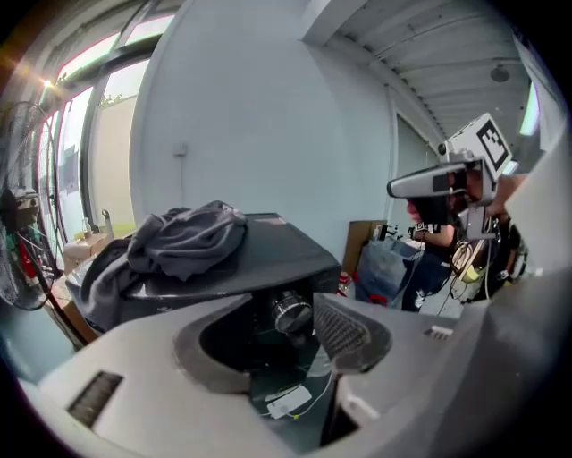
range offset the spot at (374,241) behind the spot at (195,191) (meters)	0.490
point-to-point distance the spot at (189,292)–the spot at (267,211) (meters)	0.797
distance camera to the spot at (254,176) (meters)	0.821
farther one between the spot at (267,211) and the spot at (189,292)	spot at (267,211)
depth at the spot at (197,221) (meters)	0.239
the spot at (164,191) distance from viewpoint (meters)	0.658
